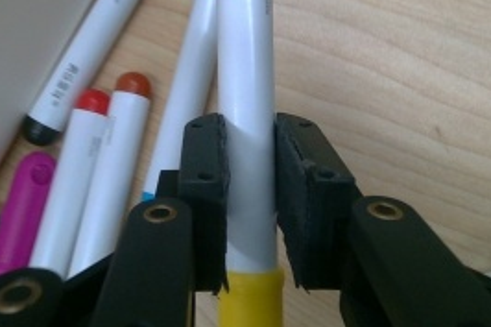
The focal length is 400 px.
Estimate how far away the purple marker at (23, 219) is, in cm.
14.4
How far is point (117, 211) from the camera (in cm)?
14.9
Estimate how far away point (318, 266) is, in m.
0.075
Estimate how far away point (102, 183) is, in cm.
14.8
